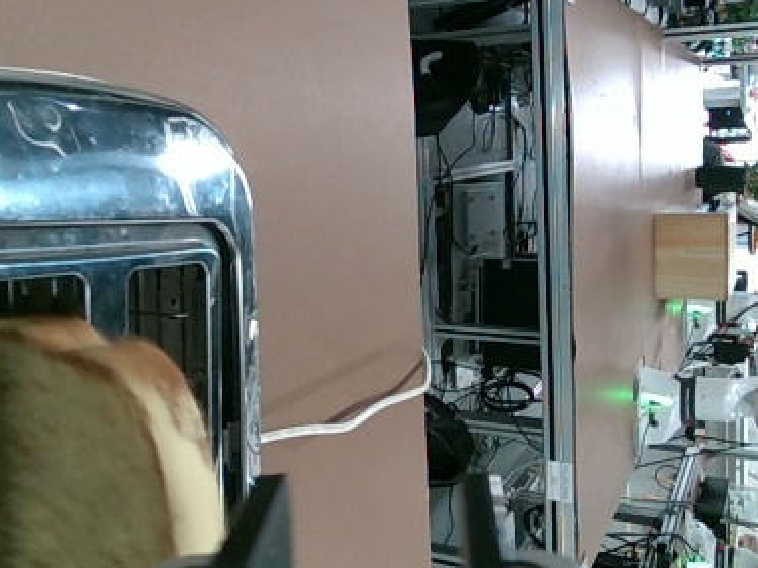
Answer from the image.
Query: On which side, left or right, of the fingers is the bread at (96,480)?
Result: left
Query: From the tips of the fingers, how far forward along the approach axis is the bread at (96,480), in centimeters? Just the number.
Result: 2.9
